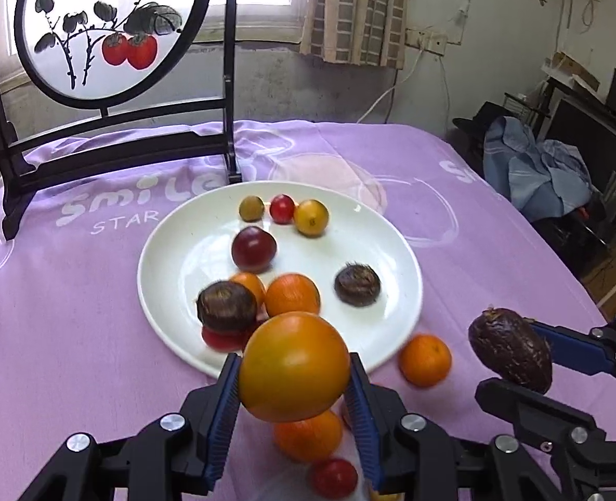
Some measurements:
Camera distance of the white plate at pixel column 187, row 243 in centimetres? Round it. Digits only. 31
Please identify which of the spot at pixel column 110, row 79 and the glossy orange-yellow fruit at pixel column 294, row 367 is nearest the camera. glossy orange-yellow fruit at pixel column 294, row 367
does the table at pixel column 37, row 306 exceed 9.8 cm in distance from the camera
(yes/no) Yes.
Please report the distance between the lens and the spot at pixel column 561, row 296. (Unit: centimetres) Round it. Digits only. 33
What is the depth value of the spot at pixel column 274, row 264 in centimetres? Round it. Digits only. 31
